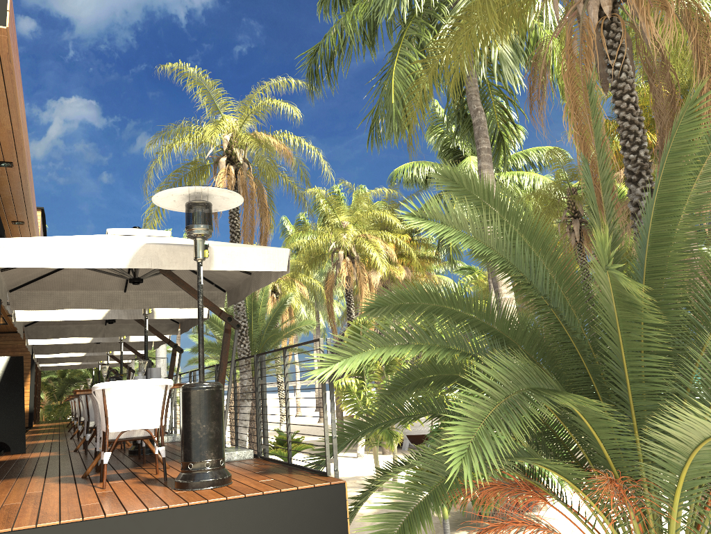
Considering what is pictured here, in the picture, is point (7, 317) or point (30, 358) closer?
point (7, 317)

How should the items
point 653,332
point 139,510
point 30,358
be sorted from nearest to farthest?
point 139,510 → point 653,332 → point 30,358

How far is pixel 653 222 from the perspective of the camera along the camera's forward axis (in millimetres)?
4355

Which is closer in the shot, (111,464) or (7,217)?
(111,464)

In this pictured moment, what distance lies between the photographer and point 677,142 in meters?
3.93

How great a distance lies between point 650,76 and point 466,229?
5215 mm

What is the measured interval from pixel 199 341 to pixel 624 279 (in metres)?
2.98

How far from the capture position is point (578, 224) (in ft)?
66.6

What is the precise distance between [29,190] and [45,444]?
5.41 meters

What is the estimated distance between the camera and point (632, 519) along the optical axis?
4.47 m

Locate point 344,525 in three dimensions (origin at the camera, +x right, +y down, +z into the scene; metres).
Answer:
(-0.07, 1.81, 4.14)

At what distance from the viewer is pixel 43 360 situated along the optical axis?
1561 centimetres

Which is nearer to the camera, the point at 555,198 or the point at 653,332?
the point at 653,332

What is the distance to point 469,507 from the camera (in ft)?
39.0

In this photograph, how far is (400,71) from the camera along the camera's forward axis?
42.2ft

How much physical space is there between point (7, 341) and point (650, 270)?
20.0 metres

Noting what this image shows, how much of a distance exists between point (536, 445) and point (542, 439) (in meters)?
0.14

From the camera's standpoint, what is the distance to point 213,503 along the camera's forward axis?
3816 millimetres

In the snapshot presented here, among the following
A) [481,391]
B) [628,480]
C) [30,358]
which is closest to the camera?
[628,480]

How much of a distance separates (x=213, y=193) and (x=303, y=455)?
19.4 m

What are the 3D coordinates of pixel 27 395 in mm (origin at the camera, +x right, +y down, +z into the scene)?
(-10282, 4383, 19293)

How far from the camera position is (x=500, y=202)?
5499 millimetres

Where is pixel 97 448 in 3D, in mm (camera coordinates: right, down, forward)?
(-2516, 1879, 6005)
